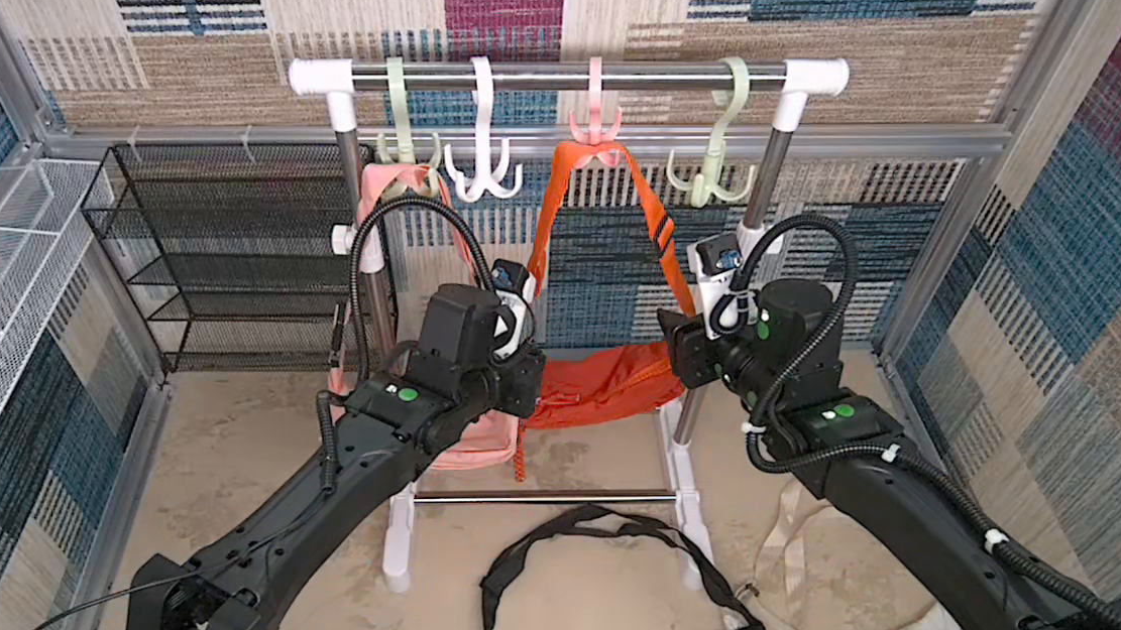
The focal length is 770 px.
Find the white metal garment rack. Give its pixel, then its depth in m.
(402, 501), 1.009 m
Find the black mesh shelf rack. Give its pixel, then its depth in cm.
(248, 237), 109.3 cm
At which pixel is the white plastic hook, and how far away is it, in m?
(470, 190), 0.729 m
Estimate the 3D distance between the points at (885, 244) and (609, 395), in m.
0.508
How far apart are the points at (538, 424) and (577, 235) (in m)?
0.314
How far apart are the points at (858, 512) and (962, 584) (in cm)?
9.6
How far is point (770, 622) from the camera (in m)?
0.913
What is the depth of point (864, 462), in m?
0.568
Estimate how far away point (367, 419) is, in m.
0.597
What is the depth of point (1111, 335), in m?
0.816
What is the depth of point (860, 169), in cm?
102.6
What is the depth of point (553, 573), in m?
0.990
